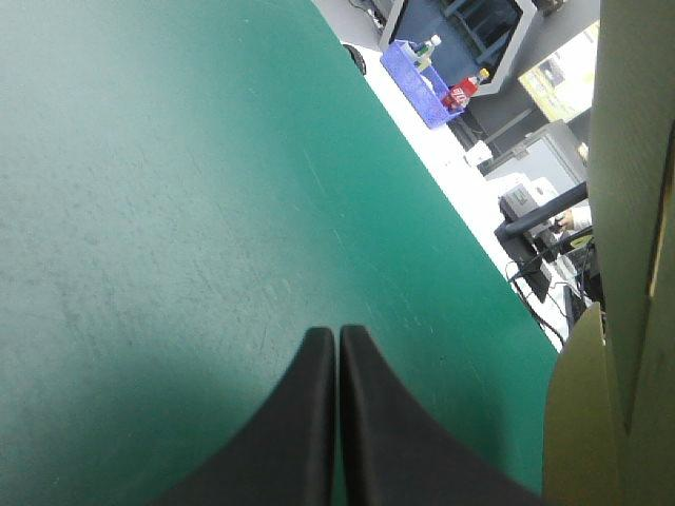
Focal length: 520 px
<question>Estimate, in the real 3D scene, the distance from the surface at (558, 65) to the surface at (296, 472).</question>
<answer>roughly 448.0 cm</answer>
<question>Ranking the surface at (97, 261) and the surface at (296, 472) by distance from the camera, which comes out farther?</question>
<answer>the surface at (97, 261)</answer>
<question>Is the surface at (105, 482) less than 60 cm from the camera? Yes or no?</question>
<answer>yes</answer>
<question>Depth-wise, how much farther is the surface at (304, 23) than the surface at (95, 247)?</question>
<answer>roughly 39.3 cm</answer>
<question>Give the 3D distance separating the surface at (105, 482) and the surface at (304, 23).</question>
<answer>roughly 59.5 cm</answer>
